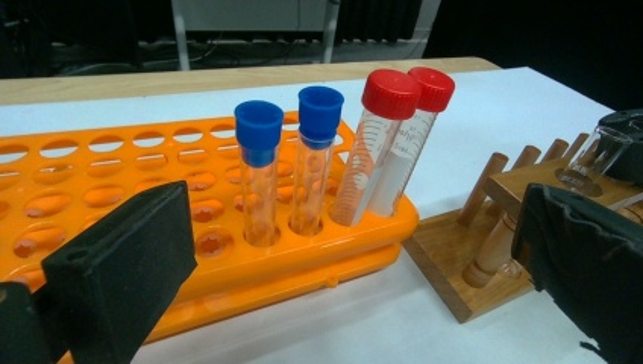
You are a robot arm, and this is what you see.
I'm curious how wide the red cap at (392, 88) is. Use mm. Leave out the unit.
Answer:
19
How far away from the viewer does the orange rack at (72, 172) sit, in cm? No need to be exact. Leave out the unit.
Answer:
17
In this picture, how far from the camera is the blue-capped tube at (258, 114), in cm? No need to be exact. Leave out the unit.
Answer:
11
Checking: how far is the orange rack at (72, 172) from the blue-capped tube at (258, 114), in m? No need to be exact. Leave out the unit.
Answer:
0.13
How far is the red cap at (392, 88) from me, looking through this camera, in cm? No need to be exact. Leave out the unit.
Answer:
12
